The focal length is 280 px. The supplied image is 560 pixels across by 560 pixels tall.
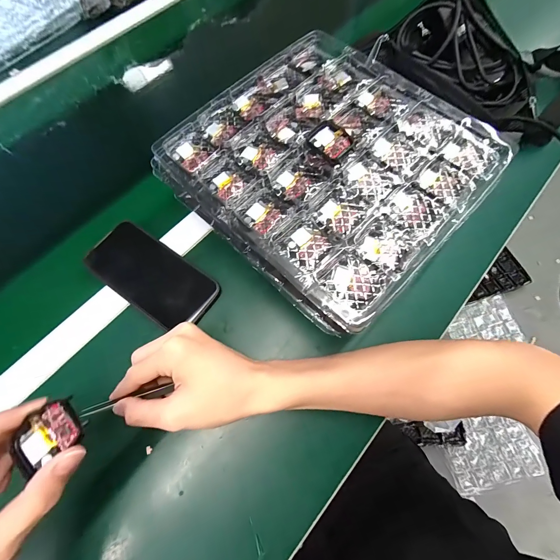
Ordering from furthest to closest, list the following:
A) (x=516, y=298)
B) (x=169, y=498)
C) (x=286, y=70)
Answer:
(x=516, y=298), (x=286, y=70), (x=169, y=498)

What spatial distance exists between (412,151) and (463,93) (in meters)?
0.149

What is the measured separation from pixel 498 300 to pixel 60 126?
1.364m

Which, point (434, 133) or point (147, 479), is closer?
point (147, 479)

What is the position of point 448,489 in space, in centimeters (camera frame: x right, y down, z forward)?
(27.1, 33.7, 45.6)

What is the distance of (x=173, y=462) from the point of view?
0.284 meters

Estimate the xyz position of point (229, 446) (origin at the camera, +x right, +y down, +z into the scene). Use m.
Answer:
(-0.052, 0.169, 0.289)

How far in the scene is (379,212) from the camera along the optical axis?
0.279 meters

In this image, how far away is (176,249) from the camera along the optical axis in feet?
1.173

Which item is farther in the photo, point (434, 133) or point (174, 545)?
point (434, 133)

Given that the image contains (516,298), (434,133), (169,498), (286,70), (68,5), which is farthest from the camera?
(516,298)

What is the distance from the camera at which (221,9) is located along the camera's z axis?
2.350 ft

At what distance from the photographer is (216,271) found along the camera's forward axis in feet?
1.156

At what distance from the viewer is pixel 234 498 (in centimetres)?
27.2

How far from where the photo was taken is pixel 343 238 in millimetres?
267

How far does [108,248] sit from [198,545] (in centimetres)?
32.7

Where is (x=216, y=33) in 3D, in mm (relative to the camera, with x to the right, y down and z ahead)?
(-167, -645, 740)

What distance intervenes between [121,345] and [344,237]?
0.277 metres

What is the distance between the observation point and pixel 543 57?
470mm

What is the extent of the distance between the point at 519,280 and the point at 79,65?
146.7 cm

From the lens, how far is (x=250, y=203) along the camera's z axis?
0.943ft

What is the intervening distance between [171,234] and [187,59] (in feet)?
2.061

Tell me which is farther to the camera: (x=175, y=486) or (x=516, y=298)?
(x=516, y=298)
